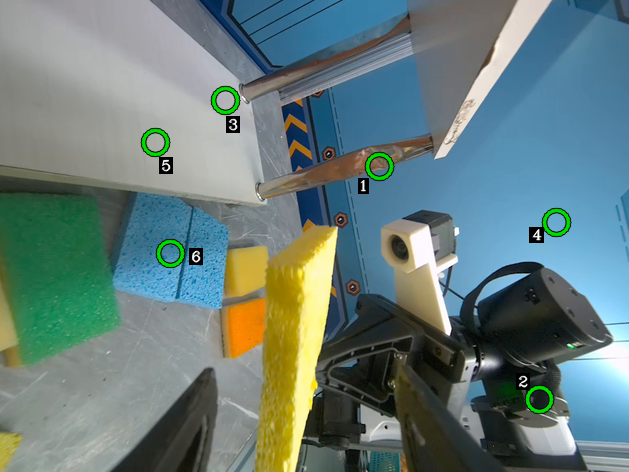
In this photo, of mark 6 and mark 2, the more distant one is mark 6.
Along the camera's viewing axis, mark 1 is 38.0 centimetres out.
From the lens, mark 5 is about 25.3 centimetres away.
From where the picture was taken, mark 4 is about 66.5 centimetres away.
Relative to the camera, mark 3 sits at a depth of 38.6 centimetres.
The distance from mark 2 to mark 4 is 60.1 centimetres.
